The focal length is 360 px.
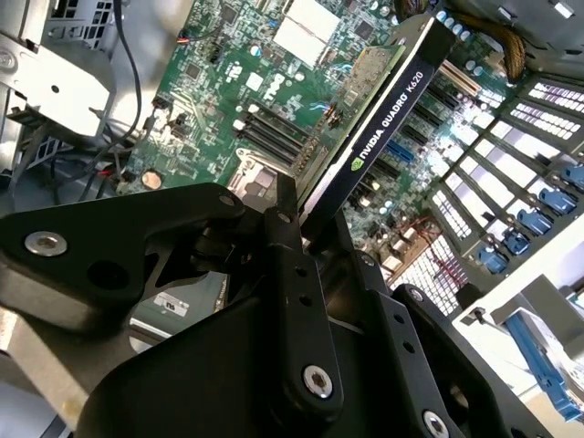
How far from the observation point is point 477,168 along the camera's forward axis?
329mm

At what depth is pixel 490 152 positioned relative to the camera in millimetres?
325

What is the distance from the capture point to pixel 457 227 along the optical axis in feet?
1.020

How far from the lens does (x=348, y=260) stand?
12.0 cm

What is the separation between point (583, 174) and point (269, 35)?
262mm

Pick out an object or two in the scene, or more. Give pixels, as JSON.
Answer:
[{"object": "gpu", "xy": [388, 138]}]

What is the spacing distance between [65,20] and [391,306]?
1.014 ft

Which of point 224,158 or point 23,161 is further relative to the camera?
point 224,158

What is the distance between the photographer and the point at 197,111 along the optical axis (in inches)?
13.67

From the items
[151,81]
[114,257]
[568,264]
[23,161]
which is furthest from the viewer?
[568,264]

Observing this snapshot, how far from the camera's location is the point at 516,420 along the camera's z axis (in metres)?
0.077

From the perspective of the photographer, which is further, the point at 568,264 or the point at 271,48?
the point at 568,264

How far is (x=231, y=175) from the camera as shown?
37.8cm

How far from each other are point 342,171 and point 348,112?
0.081 ft

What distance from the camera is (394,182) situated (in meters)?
0.374

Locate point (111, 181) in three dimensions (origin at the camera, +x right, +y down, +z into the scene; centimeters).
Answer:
(-19.6, -4.1, 39.2)

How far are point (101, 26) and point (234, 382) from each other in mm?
360

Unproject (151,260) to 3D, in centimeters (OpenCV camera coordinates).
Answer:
(-3.5, 1.1, 9.1)
